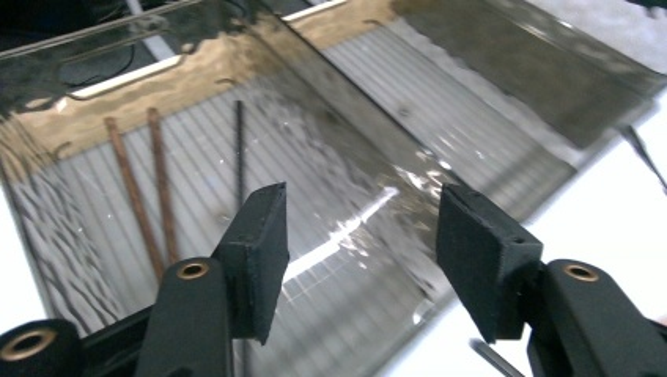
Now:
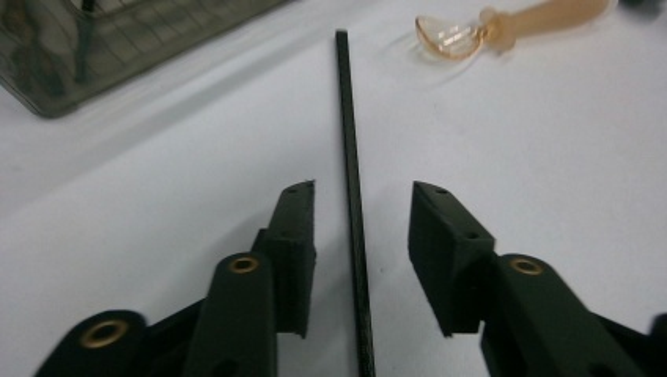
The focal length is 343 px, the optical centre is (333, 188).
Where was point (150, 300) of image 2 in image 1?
out of view
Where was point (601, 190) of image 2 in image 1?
out of view
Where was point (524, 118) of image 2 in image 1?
out of view
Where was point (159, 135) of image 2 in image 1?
out of view
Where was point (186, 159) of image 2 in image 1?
out of view
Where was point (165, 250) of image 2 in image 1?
out of view
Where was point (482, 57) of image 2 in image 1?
out of view
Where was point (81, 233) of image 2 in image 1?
out of view
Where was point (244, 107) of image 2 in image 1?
out of view
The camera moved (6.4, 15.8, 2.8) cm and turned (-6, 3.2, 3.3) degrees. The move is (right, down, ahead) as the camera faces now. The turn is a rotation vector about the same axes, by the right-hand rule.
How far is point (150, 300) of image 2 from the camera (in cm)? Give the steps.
Match in image 1: out of view, so can't triangulate
Depth by eye ≈ 11.6 cm
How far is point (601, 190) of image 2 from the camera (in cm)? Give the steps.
Match in image 1: out of view, so can't triangulate
Depth by eye ≈ 15.1 cm
